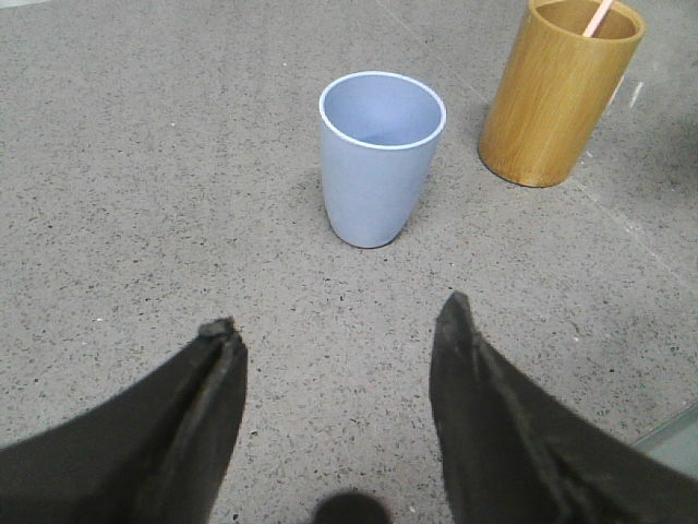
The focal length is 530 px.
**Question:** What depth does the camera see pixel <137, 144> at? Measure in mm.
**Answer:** 447mm

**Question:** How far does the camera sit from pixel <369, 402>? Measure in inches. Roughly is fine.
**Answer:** 12in

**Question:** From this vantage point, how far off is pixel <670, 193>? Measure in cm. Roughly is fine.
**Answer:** 46cm

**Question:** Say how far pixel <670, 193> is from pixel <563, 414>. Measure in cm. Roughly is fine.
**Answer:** 45cm

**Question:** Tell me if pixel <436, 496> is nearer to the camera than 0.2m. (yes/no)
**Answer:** no

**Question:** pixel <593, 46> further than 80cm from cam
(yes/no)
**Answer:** no

